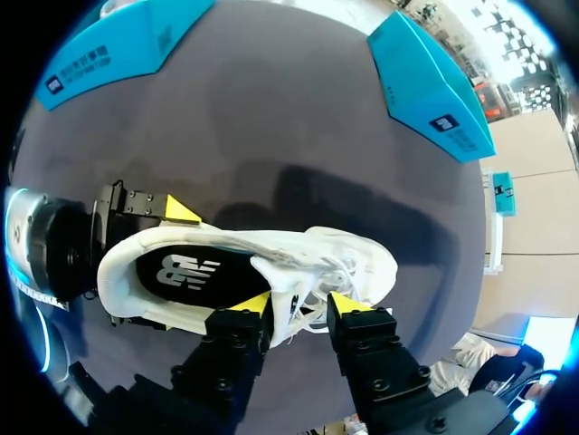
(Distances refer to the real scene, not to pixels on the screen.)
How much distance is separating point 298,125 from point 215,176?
123mm

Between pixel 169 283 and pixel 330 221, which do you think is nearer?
pixel 169 283

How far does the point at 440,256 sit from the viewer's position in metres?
0.34

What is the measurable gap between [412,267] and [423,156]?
0.23 m

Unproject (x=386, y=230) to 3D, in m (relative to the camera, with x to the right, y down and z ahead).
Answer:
(0.130, 0.012, 0.274)

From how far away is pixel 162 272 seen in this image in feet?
0.43

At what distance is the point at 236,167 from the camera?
19.8cm

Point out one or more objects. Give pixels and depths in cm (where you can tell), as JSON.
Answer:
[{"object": "black insole", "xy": [181, 272], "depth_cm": 13.9}, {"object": "white tongue", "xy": [291, 299]}]

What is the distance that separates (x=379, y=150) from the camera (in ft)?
0.91

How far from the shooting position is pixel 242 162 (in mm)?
201

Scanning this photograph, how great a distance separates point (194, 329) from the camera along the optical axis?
0.356ft

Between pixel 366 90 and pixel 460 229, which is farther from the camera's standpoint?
pixel 460 229

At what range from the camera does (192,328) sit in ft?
0.35

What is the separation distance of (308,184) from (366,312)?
17.2 cm

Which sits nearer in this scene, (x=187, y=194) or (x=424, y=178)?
(x=187, y=194)

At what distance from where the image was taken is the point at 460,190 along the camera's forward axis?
40.1 centimetres

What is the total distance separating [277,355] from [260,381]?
54 mm

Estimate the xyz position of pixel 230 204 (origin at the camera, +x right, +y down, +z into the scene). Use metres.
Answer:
(-0.078, -0.020, 0.195)
